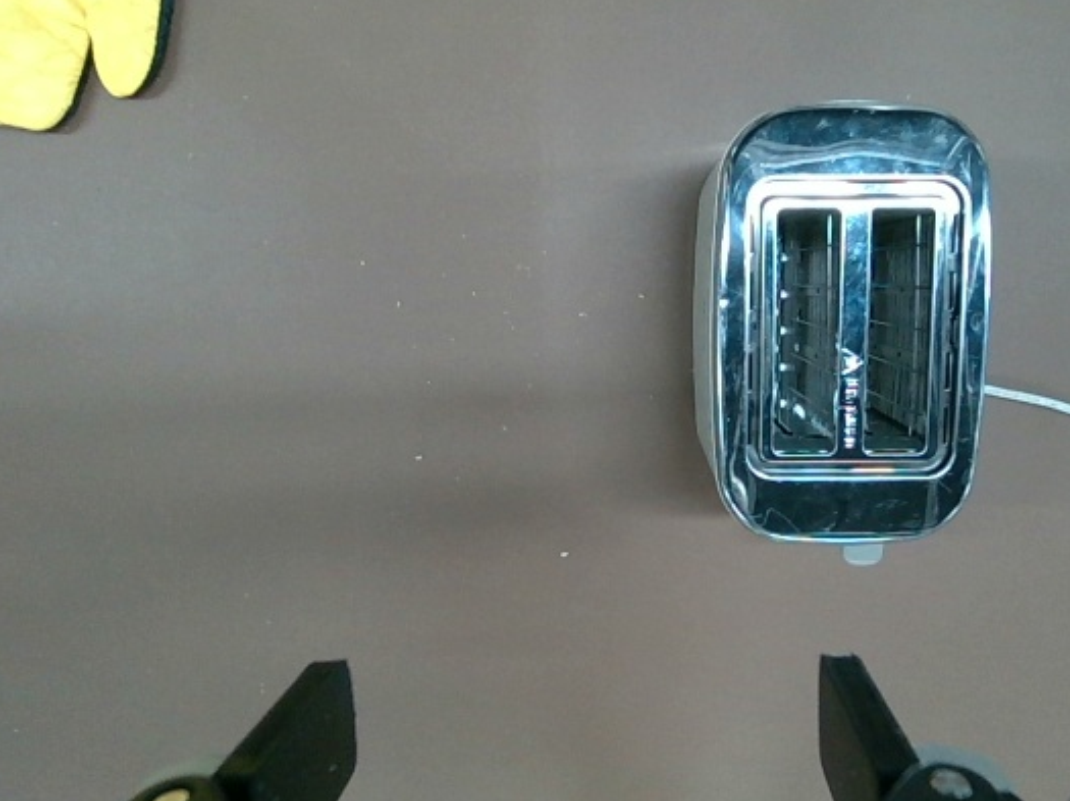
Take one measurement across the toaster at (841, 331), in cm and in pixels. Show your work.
Actual size ~ 24.5 cm
Opposite edges: (841, 104), (841, 545)
Apparent size = 545 - 104 = 441 px
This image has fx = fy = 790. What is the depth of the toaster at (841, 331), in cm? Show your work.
Distance = focal length * actual size / apparent size = 790 * 24.5 / 441 = 43.9 cm
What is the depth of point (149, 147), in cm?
60.3
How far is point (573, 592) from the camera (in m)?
0.646
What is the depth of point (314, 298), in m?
0.617
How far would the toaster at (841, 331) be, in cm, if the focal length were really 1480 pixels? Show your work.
Distance = focal length * actual size / apparent size = 1480 * 24.5 / 441 = 82.2 cm
